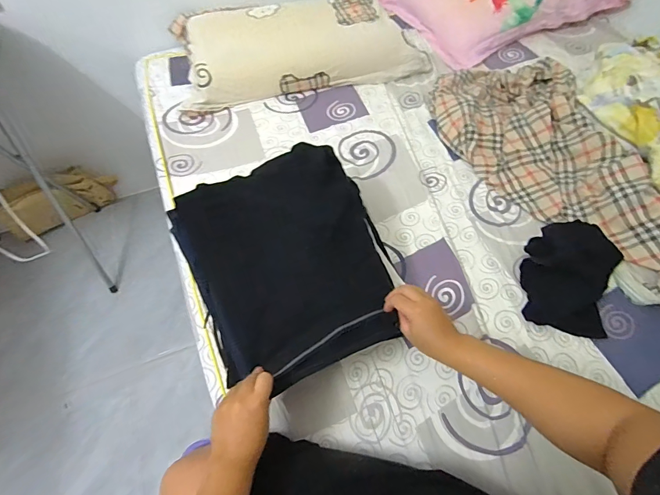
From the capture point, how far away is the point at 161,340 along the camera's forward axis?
1.147 m

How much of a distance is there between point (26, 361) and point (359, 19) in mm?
1445

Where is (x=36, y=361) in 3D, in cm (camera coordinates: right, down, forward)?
(-90.3, 35.3, 116.6)

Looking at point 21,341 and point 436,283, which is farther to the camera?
point 21,341

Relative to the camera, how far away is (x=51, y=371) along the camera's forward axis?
1.145 metres

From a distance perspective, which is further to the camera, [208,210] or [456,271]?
[456,271]

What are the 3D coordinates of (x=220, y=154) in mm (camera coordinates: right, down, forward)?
(-260, -221, 885)

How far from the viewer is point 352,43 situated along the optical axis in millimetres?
999

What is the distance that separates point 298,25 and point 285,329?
902mm

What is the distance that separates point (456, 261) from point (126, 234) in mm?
1257

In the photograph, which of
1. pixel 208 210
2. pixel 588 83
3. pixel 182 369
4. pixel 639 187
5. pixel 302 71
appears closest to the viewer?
pixel 208 210

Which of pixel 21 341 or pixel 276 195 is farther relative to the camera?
pixel 21 341

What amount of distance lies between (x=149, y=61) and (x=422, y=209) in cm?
93.5

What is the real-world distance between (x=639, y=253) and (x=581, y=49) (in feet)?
2.475

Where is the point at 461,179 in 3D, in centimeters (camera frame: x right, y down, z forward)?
(29.6, -15.1, 80.2)

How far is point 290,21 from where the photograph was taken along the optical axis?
1.063m

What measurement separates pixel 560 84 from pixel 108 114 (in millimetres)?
1426

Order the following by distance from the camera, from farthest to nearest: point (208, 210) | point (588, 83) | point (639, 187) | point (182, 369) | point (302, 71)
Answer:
point (182, 369) > point (302, 71) > point (588, 83) > point (639, 187) > point (208, 210)

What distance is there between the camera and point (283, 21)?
3.485ft

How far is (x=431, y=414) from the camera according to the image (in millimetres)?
550

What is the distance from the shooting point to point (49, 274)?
1.272m

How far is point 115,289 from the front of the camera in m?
1.276

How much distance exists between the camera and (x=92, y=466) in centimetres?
98.8
